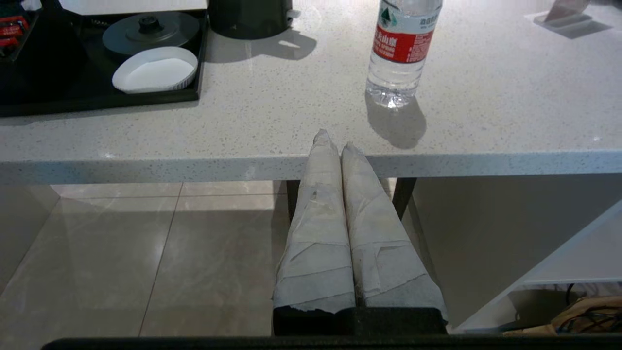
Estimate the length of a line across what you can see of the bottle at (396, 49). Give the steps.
Actual size ≈ 5.6 cm
Edge pixels: (373, 46), (426, 55)
Size in the image = sqrt((426 - 373)^2 + (55 - 46)^2) = 54 px
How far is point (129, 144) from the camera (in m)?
0.317
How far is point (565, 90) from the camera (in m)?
0.397
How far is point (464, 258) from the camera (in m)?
0.869
